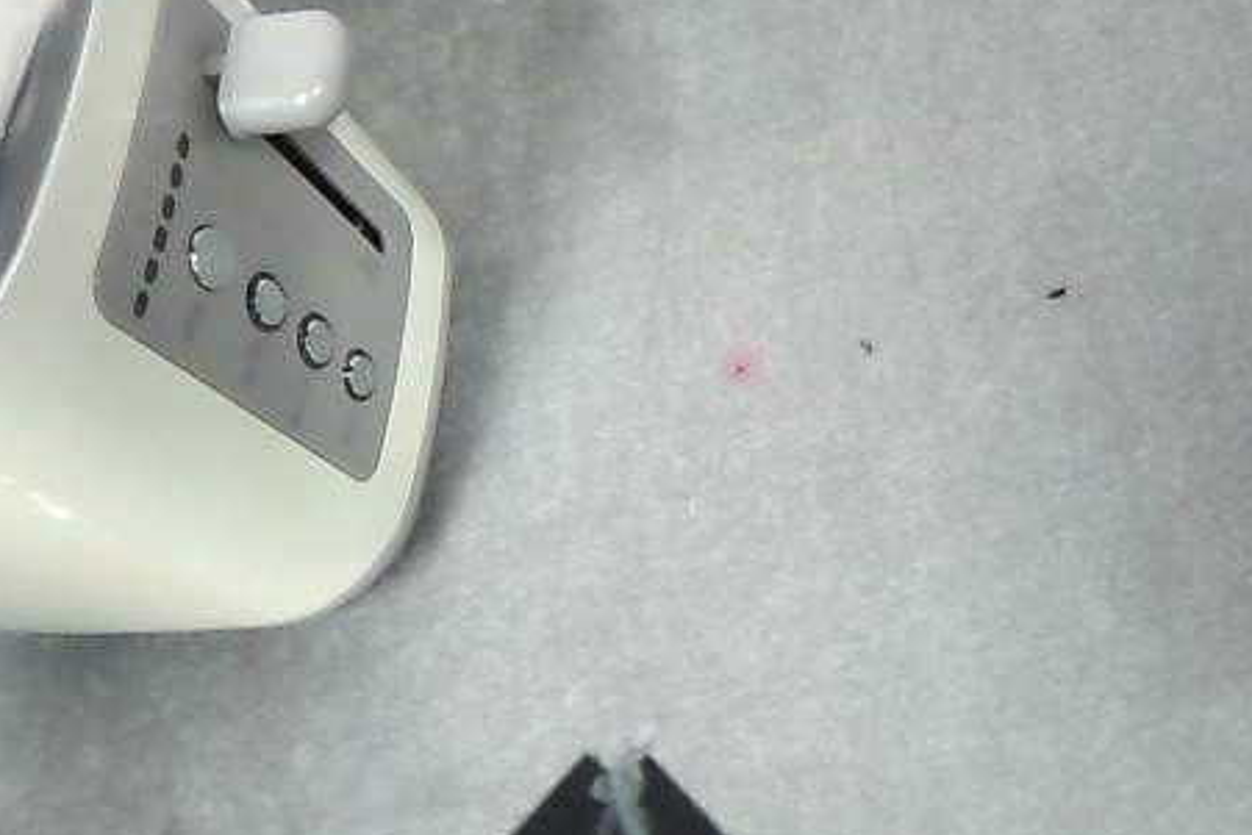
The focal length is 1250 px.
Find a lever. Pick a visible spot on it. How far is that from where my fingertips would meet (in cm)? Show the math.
Where the fingertips would meet: at (637, 778), depth ≈ 13.4 cm
Lever: at (284, 73), depth ≈ 26.5 cm
Forward = object depth - fingertip depth = 26.5 - 13.4 = 13.1 cm
Right of the fingertips ≈ -7.4 cm
Down from the fingertips ≈ -12.4 cm
Distance = √(forward² + right² + down²) = √(13.1² + (-7.4)² + (-12.4)²) = 19.5 cm
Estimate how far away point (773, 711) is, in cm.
33.2
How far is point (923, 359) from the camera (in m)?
0.348
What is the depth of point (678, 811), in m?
0.114
